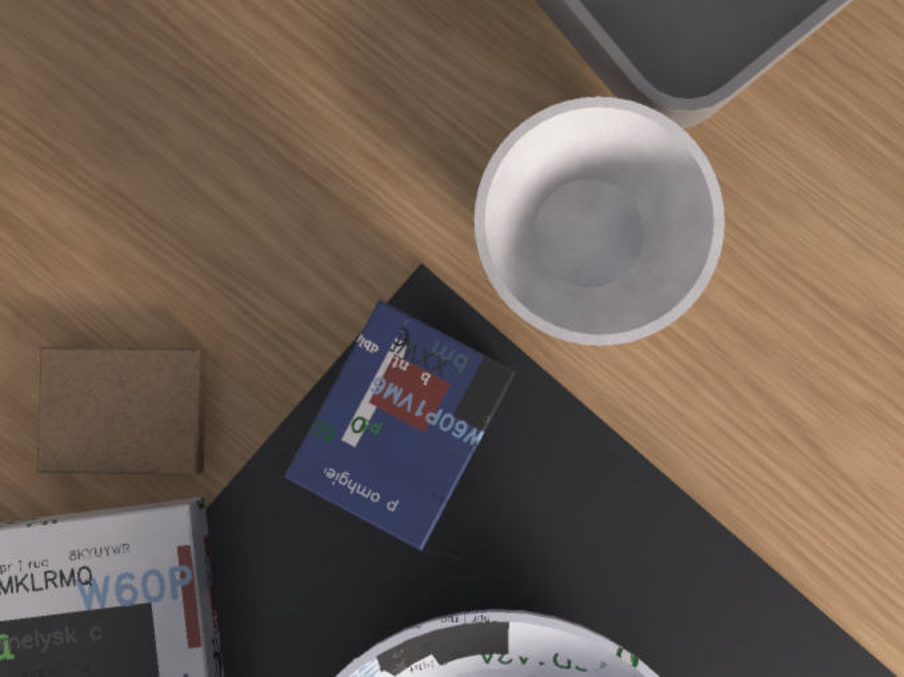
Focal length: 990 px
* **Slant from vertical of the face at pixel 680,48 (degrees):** 90
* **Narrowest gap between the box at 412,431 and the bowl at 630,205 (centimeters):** 1.6
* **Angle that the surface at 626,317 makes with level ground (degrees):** 62
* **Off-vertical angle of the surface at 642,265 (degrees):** 34
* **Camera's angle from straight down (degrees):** 2
